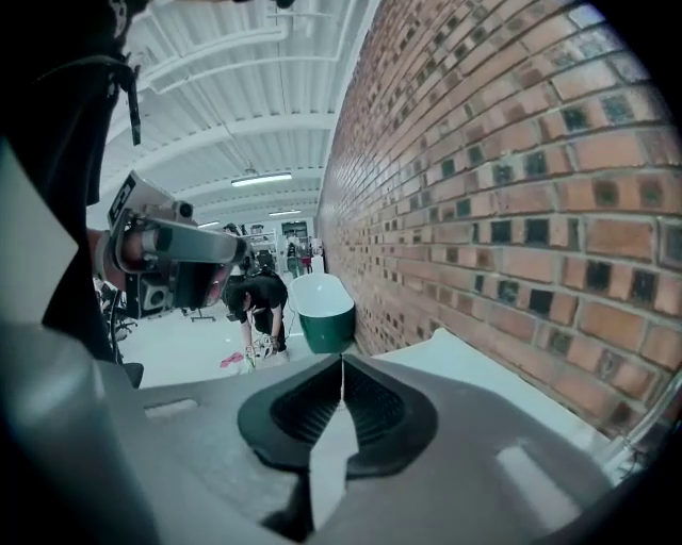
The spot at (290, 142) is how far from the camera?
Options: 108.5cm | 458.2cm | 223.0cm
223.0cm
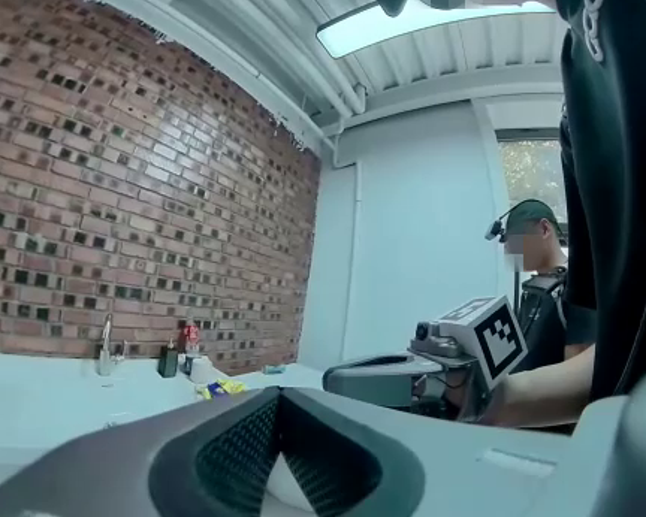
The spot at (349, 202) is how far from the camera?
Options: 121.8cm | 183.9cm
183.9cm
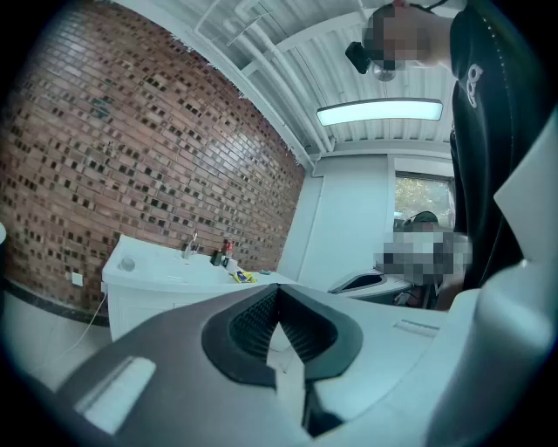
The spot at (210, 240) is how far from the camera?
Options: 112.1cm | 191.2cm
112.1cm
